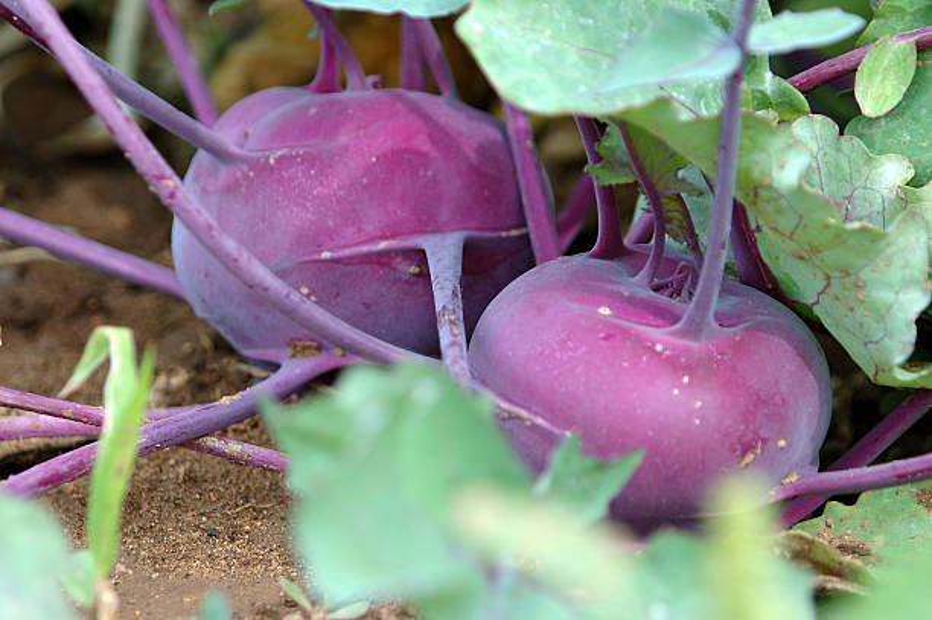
<question>Where along the depth axis is the round vegetable at column 654, row 381, counting from the camera, in centimetres?</question>
<answer>34</answer>
<question>The green foliage at column 111, row 434 or the kohlrabi stem at column 532, row 185, farther from camera?</question>
<answer>kohlrabi stem</answer>
<question>Has point column 608, row 434 got more than 50 centimetres of space between it and the camera?</question>
<answer>no</answer>
